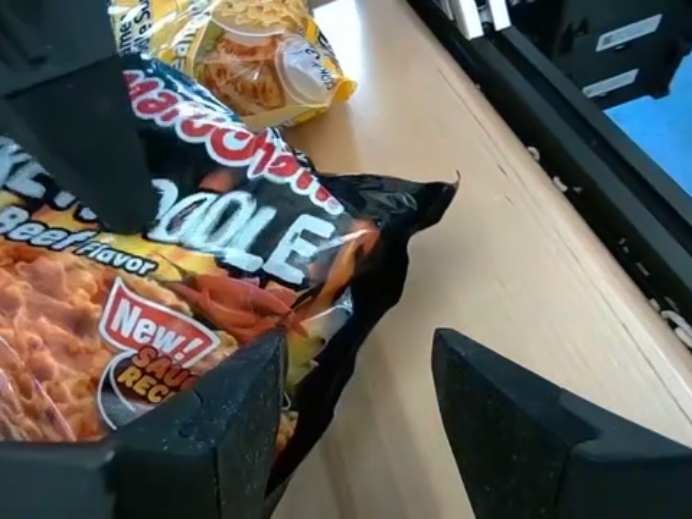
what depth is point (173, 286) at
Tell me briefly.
Point (173, 286) sits about 0.104 metres away.
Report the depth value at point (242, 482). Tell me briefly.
That's 0.070 metres.
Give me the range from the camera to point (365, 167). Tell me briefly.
It's roughly 0.172 metres from the lens.
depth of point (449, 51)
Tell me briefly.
0.206 metres.
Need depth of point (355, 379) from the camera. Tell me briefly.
Somewhere near 0.130 metres.
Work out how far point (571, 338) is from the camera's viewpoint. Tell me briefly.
It's about 0.126 metres away.
